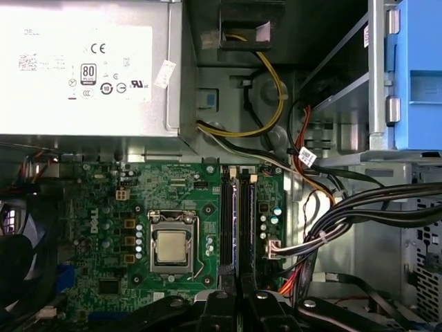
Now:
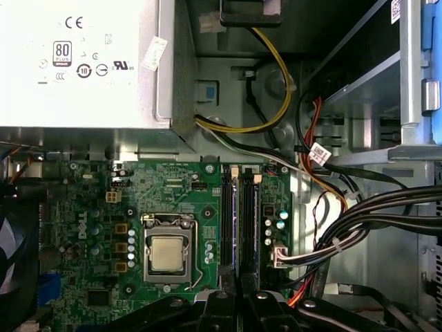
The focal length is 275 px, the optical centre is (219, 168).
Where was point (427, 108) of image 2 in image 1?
[390, 120]
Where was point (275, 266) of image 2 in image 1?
[270, 258]
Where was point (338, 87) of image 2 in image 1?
[324, 97]
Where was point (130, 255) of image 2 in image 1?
[137, 248]
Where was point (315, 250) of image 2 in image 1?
[304, 242]
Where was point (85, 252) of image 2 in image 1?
[96, 245]
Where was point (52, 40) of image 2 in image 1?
[80, 63]
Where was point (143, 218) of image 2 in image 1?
[149, 214]
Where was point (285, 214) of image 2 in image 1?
[279, 211]
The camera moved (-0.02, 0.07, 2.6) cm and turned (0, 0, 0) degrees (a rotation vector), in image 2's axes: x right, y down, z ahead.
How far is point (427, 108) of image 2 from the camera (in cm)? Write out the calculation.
In image 1: (390, 120)
Lens distortion: small
Corrected for the turn = (390, 120) rotated by (0, 0, 0) degrees = (390, 120)
Shift in x = 390 - 427 = -37 px
Pixels from centre = 390 - 219 = 171 px
Depth = (focal length * move right - pixels from centre * move ahead) / shift = (275 * (-0.02) - 171 * 2.6) / (-37) = (-5.5 - 444.6) / (-37) = -450.1 / (-37) = 12.2 cm
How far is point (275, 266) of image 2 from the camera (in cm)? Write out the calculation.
In image 1: (270, 258)
Lens distortion: small
Corrected for the turn = (270, 258) rotated by (0, 0, 0) degrees = (270, 258)
Shift in y = 258 - 266 = -8 px, too small to triangulate
Depth by eye ≈ 24.2 cm
